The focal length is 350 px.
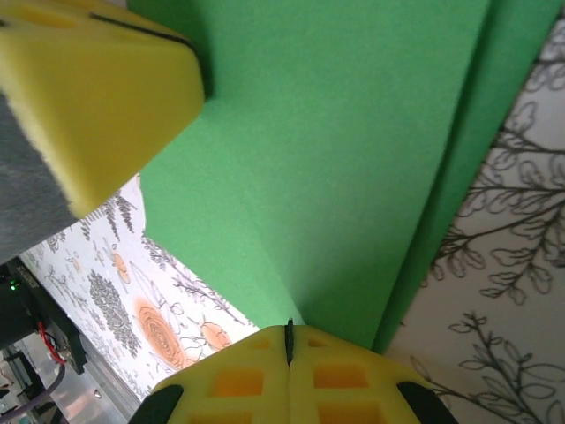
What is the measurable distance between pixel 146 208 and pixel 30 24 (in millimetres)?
81

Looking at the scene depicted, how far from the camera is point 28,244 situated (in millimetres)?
68

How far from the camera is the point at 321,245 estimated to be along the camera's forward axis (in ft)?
0.256

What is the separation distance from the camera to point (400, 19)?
5.1 centimetres

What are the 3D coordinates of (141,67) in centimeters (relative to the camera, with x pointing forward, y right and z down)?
(6.6, -2.8, -2.8)

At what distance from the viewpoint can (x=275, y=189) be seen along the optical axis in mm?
81

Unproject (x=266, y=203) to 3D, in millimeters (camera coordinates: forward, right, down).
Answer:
(85, -5, -2)

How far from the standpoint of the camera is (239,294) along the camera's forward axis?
109mm

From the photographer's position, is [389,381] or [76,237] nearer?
[389,381]

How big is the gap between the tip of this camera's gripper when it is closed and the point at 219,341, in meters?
0.052

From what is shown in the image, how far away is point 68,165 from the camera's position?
6.1 centimetres

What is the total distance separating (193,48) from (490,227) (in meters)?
0.072

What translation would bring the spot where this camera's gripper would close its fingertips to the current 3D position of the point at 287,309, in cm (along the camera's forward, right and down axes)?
(0.2, -0.1, -0.9)

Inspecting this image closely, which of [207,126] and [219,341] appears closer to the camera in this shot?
[207,126]

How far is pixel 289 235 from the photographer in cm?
8.4

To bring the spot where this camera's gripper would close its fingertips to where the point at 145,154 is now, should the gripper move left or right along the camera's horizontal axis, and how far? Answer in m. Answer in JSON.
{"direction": "left", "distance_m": 0.031}

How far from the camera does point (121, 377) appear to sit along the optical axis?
270 mm

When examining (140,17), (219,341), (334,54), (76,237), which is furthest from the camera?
(76,237)

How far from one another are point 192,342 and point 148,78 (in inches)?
4.68

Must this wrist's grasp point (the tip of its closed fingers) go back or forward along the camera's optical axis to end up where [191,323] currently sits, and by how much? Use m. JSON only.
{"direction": "forward", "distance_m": 0.052}

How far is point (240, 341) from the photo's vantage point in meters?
0.080

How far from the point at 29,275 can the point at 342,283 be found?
406 millimetres

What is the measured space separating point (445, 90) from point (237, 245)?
2.66 inches

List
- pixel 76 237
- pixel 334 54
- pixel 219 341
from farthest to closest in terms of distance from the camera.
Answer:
pixel 76 237, pixel 219 341, pixel 334 54

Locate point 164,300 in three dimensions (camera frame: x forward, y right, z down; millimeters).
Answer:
(154, -54, 40)

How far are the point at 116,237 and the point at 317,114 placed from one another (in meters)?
0.134

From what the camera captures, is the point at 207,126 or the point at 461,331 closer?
the point at 461,331
